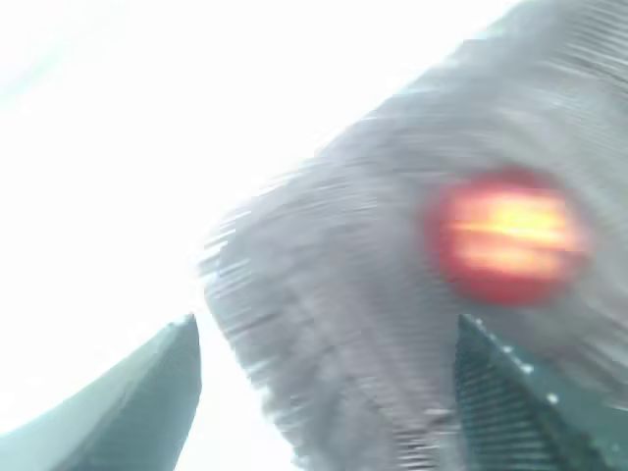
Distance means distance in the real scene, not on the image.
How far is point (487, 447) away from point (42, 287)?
0.834 feet

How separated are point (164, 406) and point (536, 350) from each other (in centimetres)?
19.2

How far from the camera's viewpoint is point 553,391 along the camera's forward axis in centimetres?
8.2

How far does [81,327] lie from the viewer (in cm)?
27.3

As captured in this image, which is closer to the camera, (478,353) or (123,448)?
(123,448)

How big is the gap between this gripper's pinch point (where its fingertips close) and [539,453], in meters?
0.05

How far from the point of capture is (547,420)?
0.08m

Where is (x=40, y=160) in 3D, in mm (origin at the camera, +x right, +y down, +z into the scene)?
(-148, -32, 264)

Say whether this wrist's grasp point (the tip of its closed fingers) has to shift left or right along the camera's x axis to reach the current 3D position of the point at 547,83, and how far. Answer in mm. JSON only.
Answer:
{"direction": "right", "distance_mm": 111}

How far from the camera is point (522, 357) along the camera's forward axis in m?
0.09

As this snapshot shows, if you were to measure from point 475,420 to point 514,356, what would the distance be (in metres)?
0.03

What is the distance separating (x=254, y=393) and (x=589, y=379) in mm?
167

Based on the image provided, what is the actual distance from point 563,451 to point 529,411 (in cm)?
1.2

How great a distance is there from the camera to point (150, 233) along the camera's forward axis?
10.20 inches

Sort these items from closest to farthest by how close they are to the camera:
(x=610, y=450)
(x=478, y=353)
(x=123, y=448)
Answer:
(x=610, y=450), (x=123, y=448), (x=478, y=353)

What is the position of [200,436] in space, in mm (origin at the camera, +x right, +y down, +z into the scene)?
(-63, 121, 272)

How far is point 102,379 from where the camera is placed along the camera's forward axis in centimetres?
8.8

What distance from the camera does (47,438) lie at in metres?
0.07

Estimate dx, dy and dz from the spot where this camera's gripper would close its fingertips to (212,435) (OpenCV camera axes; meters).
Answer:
(-0.059, 0.085, 0.151)

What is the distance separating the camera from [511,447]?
3.69 inches

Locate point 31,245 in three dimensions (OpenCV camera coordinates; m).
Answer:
(-0.158, 0.015, 0.272)

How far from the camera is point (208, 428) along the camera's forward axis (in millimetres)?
271

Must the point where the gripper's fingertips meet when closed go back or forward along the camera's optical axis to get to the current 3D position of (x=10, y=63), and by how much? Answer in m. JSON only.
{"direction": "forward", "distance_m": 0.142}

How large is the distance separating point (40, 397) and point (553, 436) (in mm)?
288

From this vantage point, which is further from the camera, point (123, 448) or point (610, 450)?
point (123, 448)

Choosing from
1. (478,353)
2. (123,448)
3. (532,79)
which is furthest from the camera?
(532,79)

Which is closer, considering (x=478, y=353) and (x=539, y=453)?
(x=539, y=453)
